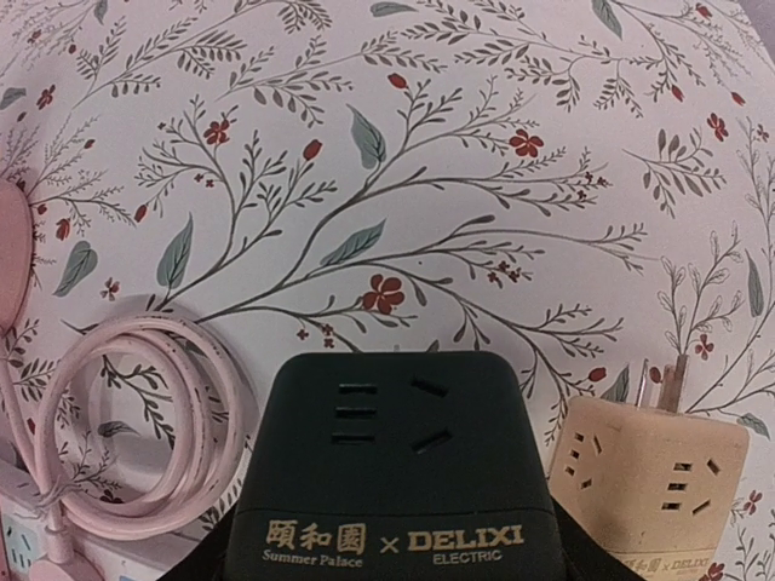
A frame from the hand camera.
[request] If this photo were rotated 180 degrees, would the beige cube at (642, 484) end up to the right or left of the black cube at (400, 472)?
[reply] left
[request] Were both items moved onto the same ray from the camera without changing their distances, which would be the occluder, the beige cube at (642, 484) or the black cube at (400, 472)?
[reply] the black cube
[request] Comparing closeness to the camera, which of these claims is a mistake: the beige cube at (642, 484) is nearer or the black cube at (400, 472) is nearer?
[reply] the beige cube is nearer
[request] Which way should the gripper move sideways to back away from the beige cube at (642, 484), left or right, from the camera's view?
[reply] left
